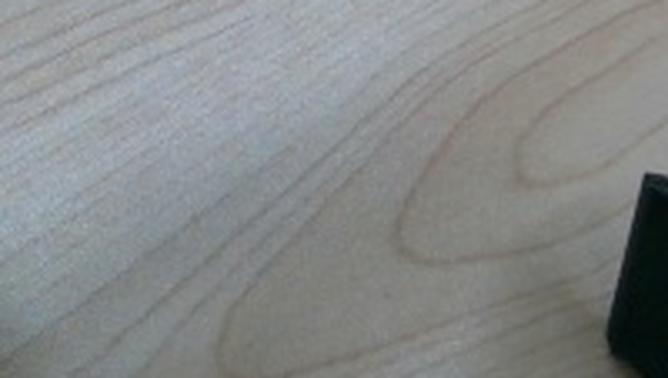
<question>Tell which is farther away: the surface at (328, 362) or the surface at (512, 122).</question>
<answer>surface at (512, 122)</answer>
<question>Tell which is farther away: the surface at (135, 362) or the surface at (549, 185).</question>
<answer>surface at (549, 185)</answer>
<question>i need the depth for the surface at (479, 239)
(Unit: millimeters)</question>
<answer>138</answer>
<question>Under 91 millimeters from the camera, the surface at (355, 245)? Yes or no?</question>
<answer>no</answer>
